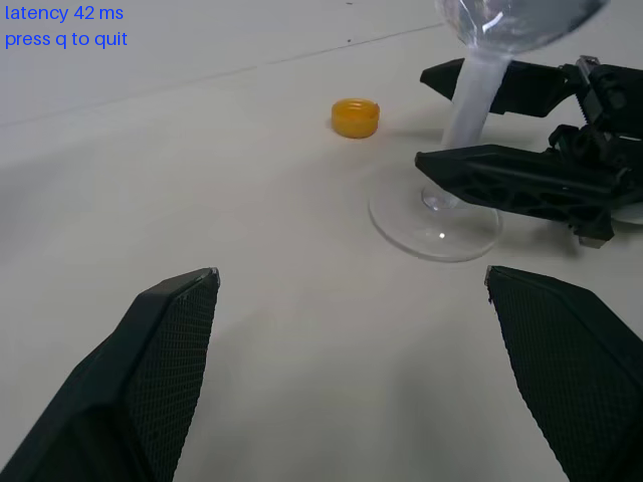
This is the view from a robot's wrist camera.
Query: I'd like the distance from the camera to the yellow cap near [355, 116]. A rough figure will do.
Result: 25 cm.
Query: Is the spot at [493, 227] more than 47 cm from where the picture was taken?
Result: No.
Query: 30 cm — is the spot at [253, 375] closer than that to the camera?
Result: Yes.
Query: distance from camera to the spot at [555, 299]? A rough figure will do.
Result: 8 cm.
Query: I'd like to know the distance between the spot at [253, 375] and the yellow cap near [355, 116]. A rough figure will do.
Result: 18 cm.
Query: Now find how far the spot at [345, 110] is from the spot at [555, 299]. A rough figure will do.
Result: 20 cm.
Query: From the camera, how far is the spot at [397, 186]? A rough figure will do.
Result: 22 cm.
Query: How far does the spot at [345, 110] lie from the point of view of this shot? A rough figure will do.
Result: 25 cm.
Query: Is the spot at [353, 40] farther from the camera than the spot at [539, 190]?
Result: Yes.
